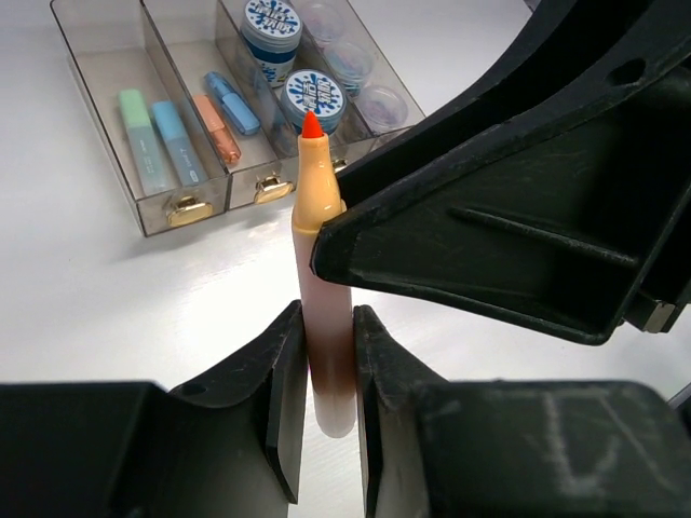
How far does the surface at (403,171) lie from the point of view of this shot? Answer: About 127 mm.
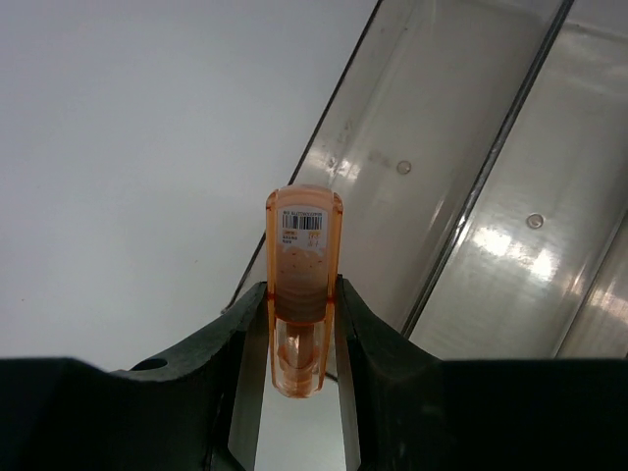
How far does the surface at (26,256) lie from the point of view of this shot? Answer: About 287 mm.
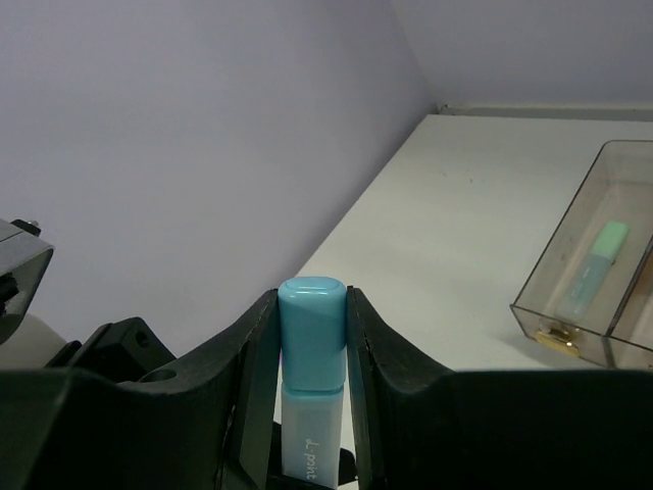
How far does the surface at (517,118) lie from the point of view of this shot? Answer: About 622 mm.
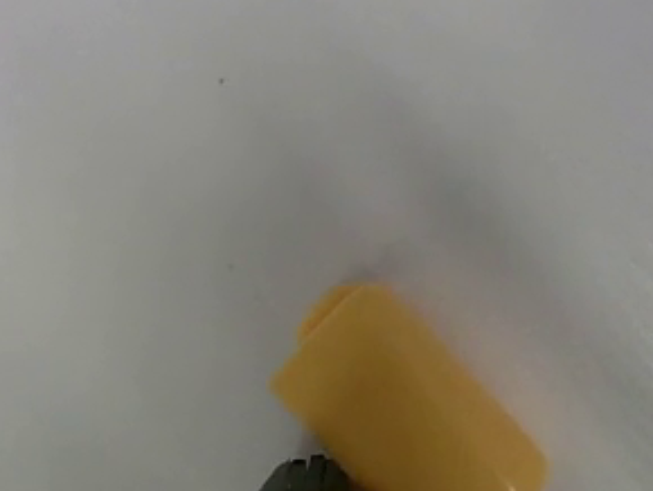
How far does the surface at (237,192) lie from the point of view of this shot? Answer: About 144 mm.
